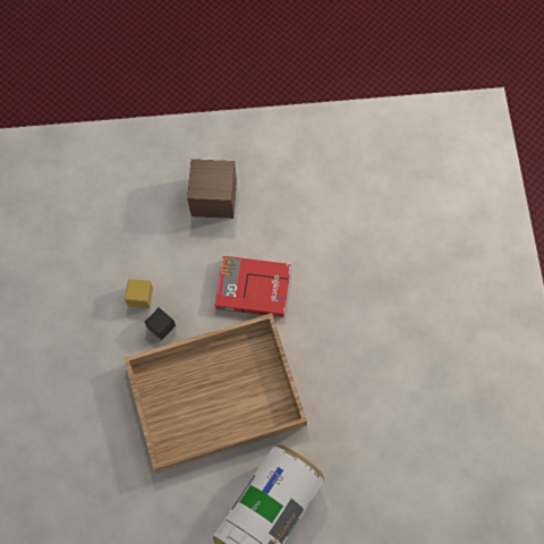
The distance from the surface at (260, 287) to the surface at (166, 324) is 118 millimeters.
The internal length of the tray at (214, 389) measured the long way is 166 millimeters.
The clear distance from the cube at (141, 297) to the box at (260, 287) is 77 millimeters.
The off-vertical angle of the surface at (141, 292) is 89°.
